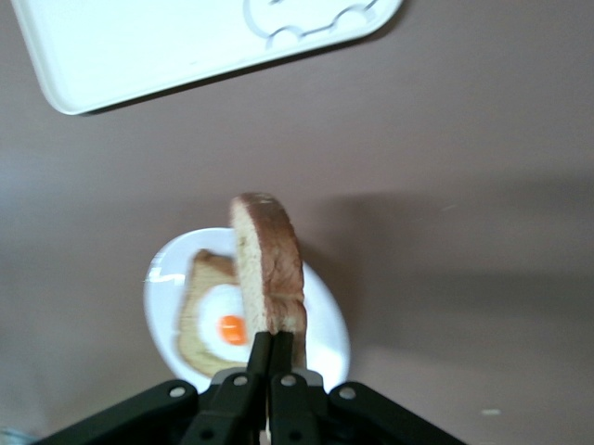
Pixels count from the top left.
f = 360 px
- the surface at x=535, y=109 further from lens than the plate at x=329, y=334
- Nope
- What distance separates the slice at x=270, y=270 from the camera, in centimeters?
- 15.5 cm
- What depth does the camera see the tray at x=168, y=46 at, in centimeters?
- 33.3 cm
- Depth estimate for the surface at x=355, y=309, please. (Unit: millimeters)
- 346 mm
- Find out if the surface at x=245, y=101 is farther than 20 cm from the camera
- Yep
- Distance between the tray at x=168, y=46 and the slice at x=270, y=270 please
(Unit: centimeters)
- 28.0 cm
